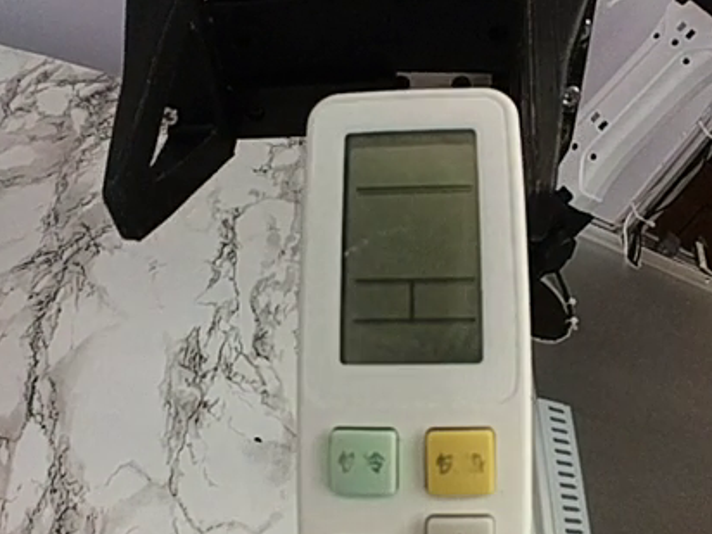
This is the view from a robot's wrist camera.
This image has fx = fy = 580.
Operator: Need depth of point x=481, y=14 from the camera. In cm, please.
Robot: 15 cm, roughly.
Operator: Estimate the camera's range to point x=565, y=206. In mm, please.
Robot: Roughly 452 mm from the viewpoint.
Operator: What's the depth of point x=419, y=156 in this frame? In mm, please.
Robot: Approximately 91 mm.
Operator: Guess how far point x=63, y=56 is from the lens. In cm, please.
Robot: Estimated at 64 cm.
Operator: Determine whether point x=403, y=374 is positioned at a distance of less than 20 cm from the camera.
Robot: Yep.
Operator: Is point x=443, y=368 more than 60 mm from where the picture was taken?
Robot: Yep.
